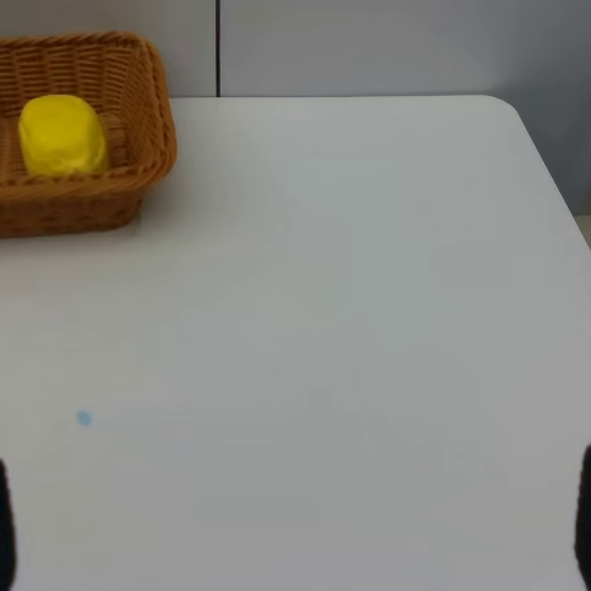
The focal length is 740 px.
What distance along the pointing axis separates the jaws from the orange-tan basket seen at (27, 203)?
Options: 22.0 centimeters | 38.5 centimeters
38.5 centimeters
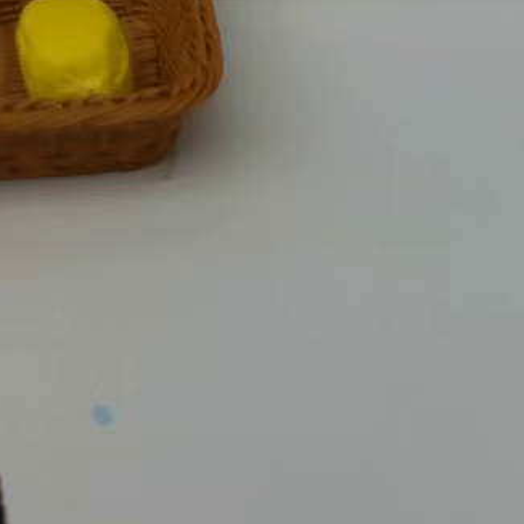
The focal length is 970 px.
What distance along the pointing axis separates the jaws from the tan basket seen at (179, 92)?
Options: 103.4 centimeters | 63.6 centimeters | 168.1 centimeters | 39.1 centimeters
39.1 centimeters
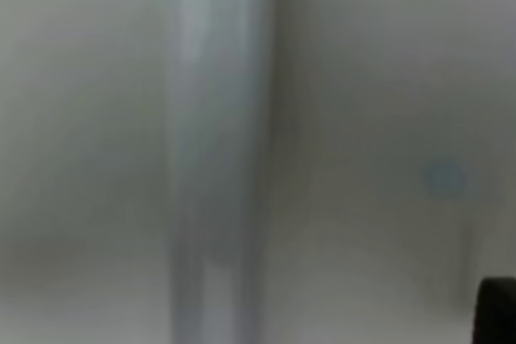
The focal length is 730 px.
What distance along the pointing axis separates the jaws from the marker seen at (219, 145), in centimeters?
0.5 centimeters
